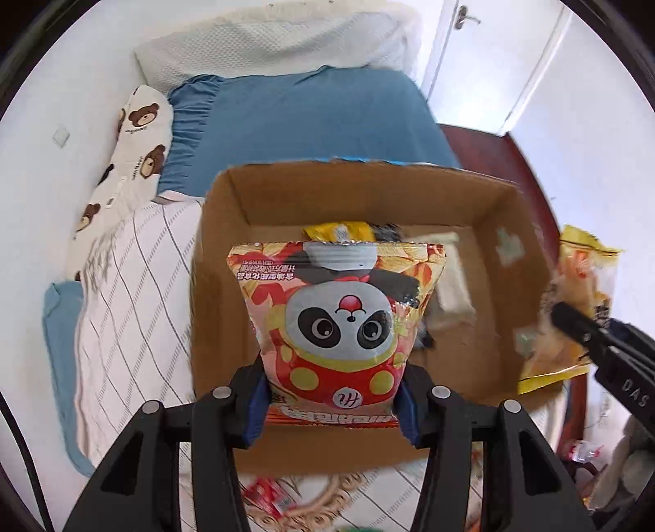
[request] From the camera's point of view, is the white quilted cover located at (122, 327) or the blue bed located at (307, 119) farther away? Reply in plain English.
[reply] The blue bed.
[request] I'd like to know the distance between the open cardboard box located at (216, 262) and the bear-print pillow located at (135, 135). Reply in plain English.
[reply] About 111 cm.
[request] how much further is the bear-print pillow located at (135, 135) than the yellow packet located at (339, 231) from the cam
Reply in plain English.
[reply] The gap is 46 cm.
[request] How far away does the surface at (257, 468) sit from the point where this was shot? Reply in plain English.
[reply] Around 13 cm.
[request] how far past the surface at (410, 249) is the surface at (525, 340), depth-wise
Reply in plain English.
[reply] Around 14 cm deeper.
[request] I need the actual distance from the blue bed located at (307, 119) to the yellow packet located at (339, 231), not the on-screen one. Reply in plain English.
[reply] ~85 cm
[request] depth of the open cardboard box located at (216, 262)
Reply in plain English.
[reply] Approximately 21 cm.
